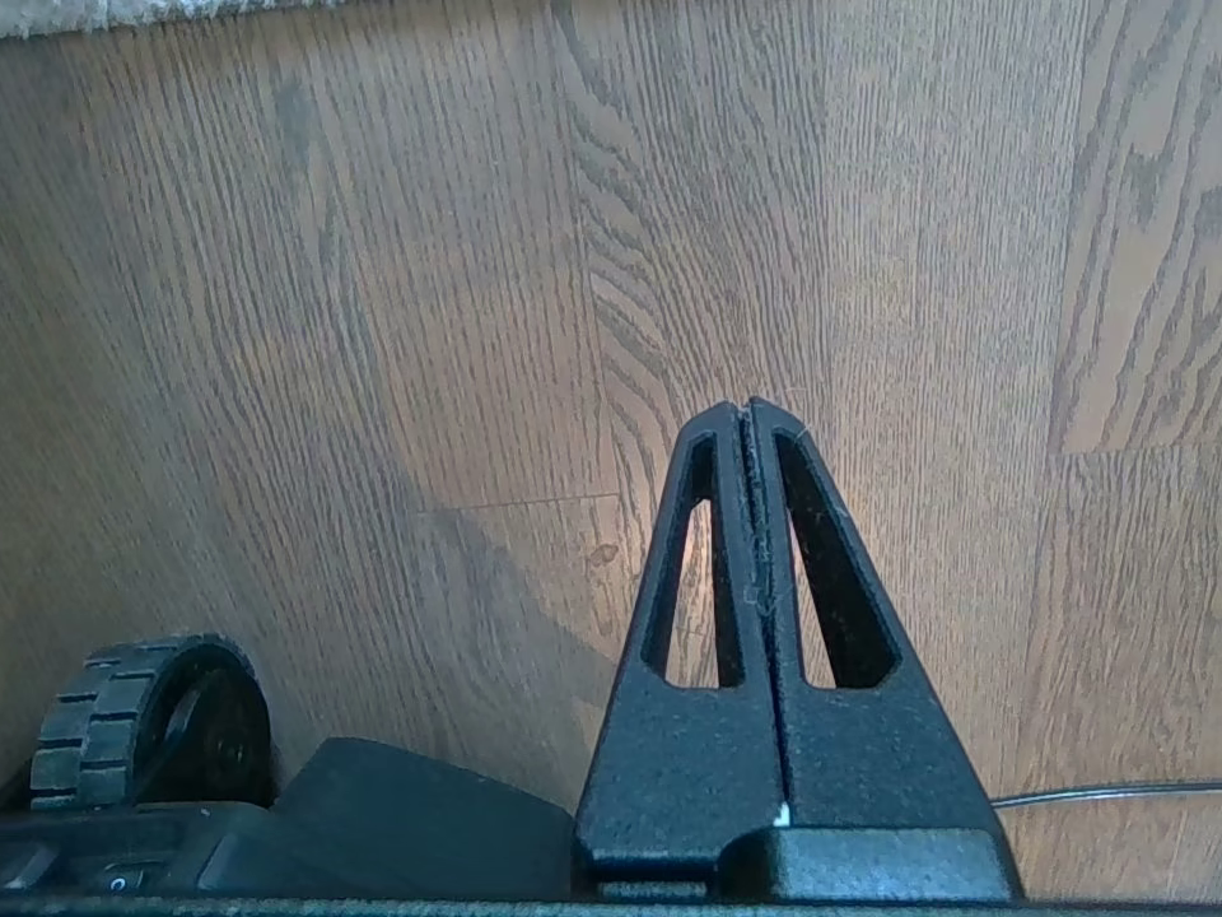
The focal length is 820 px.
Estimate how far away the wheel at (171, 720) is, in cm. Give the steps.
Physical size: about 12.4 cm
Opposite edges: (42, 723), (267, 718)
Size in the image = sqrt((267 - 42)^2 + (723 - 718)^2) = 225 px
Depth = focal length * physical size / size in the image = 820 * 12.4 / 225 = 45.2 cm
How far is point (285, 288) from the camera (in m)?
0.44
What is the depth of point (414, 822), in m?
0.48
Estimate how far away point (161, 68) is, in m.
0.40
